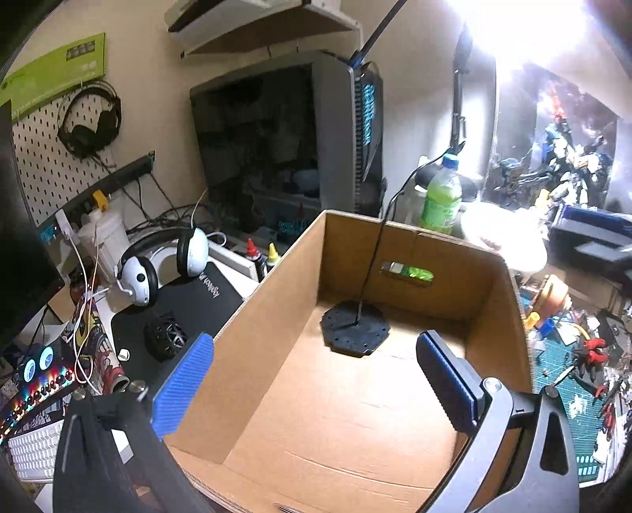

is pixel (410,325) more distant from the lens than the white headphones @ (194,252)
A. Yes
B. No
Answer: B
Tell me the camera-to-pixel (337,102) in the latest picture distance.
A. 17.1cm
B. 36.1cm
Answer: B
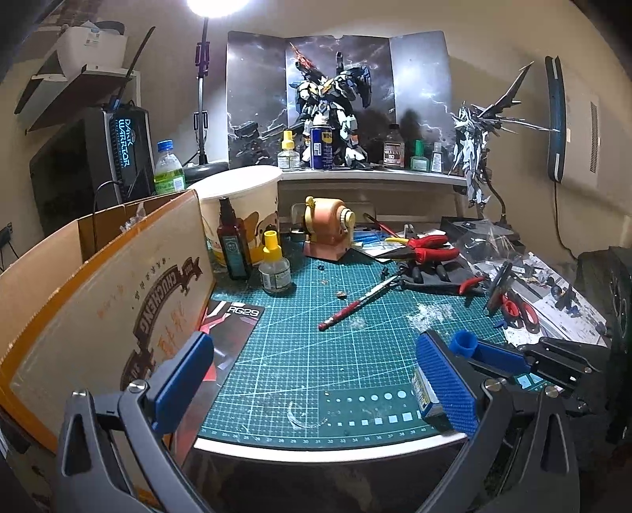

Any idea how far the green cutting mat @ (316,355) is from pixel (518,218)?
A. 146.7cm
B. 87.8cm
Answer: B
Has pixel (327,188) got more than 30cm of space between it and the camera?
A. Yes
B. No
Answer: A
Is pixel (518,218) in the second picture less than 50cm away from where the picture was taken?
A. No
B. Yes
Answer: A
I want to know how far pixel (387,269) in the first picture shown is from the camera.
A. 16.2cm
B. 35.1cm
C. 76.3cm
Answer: B
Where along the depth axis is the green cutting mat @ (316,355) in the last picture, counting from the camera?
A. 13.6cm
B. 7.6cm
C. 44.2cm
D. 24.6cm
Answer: D
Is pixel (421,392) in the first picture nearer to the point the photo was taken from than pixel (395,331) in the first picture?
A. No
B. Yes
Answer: B
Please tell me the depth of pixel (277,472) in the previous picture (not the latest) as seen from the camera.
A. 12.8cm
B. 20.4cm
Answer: B
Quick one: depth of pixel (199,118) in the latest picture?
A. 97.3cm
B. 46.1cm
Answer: B
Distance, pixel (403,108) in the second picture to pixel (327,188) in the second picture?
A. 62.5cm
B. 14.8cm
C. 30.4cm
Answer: C
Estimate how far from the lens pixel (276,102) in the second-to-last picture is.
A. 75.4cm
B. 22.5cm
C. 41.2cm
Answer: C
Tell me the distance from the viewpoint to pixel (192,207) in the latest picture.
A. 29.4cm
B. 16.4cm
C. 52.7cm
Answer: A
